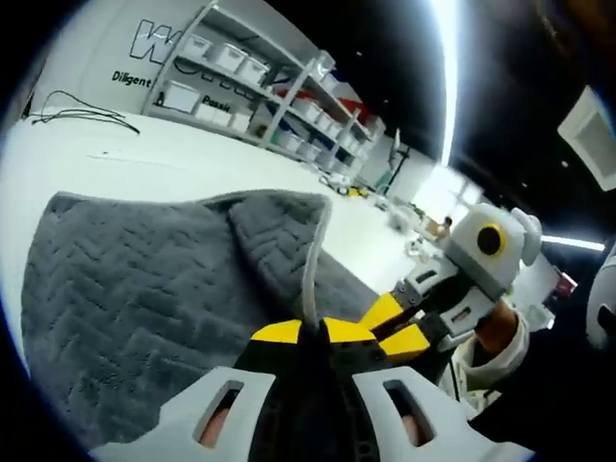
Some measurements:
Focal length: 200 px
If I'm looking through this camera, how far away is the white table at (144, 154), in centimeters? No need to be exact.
28cm
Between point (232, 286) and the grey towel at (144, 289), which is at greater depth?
Point (232, 286)
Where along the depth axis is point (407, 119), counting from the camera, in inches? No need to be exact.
157in
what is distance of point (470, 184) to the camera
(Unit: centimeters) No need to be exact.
444cm
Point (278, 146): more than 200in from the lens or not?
No
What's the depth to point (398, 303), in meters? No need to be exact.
0.14m
